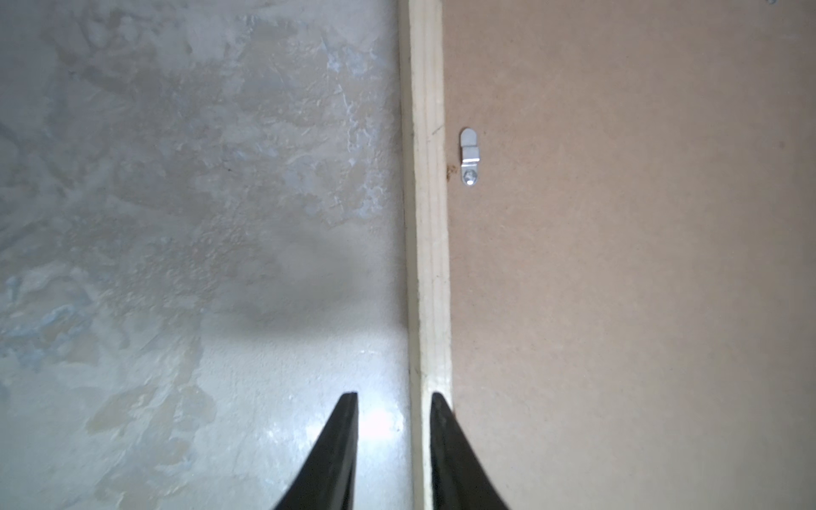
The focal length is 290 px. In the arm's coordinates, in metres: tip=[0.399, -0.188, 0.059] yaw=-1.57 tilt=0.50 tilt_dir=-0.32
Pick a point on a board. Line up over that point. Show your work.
Board: at (619, 264)
Where the gripper would land: (374, 361)
Error right in the picture ≈ 0.130 m
Error up in the picture ≈ 0.042 m
Picture right, in the arm's axes = (cos(yaw), sin(yaw)) = (cos(-1.57), sin(-1.57)) = (0.001, -1.000)
Picture up, in the arm's axes = (-sin(yaw), cos(yaw)) = (1.000, 0.001)
Move = error right × picture right + error up × picture up = 0.130 × (0.001, -1.000) + 0.042 × (1.000, 0.001) = (0.042, -0.130) m
New position = tip + move = (0.399, -0.188) + (0.042, -0.130) = (0.441, -0.318) m
Length of the move = √(0.042² + (-0.130)²) = 0.137 m
Lined up already (within 0.02 m)? 0.137 ≥ 0.02, so no
